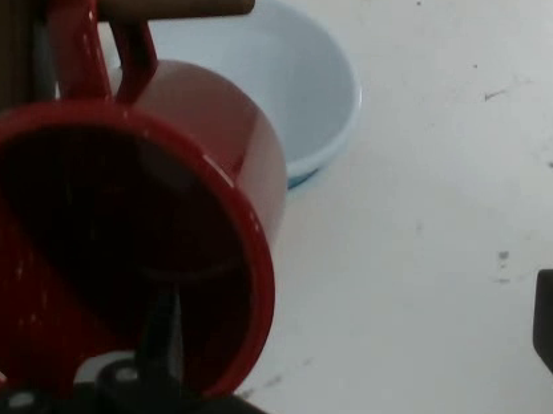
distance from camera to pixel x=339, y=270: 526 mm.
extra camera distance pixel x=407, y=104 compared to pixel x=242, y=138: 386 mm.
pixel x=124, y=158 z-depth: 274 mm.
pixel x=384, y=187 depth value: 573 mm.
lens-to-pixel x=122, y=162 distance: 275 mm.
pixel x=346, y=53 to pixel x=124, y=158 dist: 239 mm.
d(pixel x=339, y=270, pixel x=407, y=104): 163 mm.
